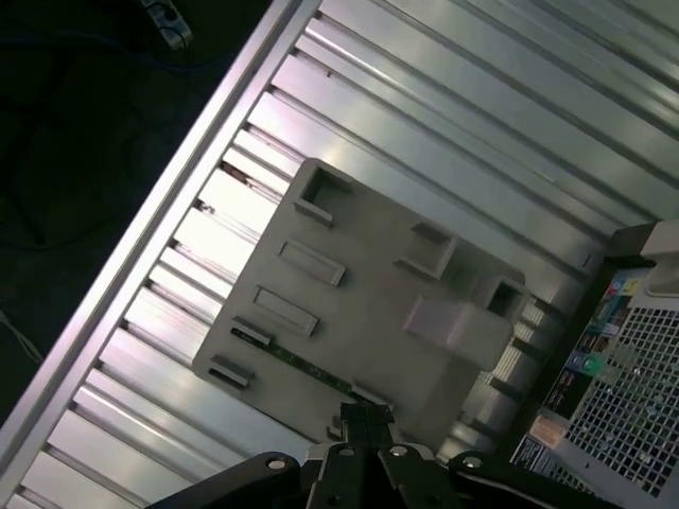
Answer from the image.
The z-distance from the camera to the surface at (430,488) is 0.098 m.
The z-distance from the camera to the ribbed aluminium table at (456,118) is 0.370 m.
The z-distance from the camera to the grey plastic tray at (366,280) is 0.353 m.
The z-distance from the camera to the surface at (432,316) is 0.291 m.
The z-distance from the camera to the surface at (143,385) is 0.352 m.
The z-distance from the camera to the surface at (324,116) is 0.367 m.
